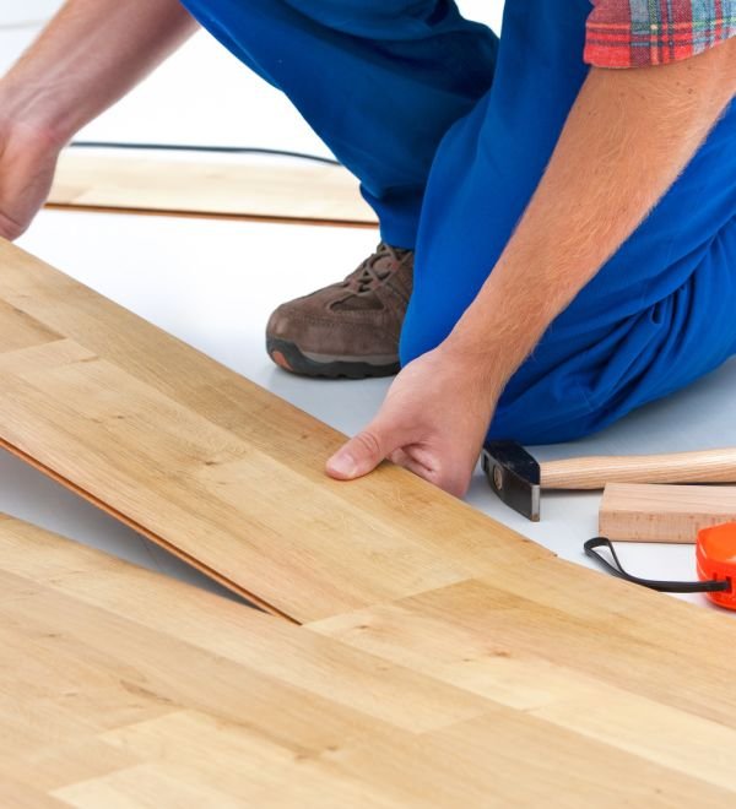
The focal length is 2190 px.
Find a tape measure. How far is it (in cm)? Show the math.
Position in the image: (707, 564)
Endpoints: (585, 552), (735, 568)
Span in the image = sqrt((735 - 585)^2 + (568 - 552)^2) = 151 px
Physical span ≈ 10.7 cm
Distance from the camera = focal length * physical span / span in the image = 2190 * 10.7 / 151 = 155.2 cm
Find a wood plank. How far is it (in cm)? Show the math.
Position in the image: (210, 186)
Endpoints: (55, 177), (367, 204)
Span in the image = sqrt((367 - 55)^2 + (204 - 177)^2) = 313 px
Physical span ≈ 37.1 cm
Distance from the camera = focal length * physical span / span in the image = 2190 * 37.1 / 313 = 259.6 cm
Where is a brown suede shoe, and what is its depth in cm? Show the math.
Position in the image: (346, 321)
Endpoints: (280, 365), (411, 277)
Span in the image = sqrt((411 - 280)^2 + (365 - 277)^2) = 158 px
Physical span ≈ 14.3 cm
Distance from the camera = focal length * physical span / span in the image = 2190 * 14.3 / 158 = 198.2 cm
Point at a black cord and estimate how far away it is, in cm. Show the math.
Position in the image: (203, 148)
Endpoints: (70, 144), (340, 163)
Span in the image = sqrt((340 - 70)^2 + (163 - 144)^2) = 271 px
Physical span ≈ 34.5 cm
Distance from the camera = focal length * physical span / span in the image = 2190 * 34.5 / 271 = 278.8 cm
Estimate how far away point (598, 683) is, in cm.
141.2
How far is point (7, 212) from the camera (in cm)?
199.7
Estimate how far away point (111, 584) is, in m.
1.531
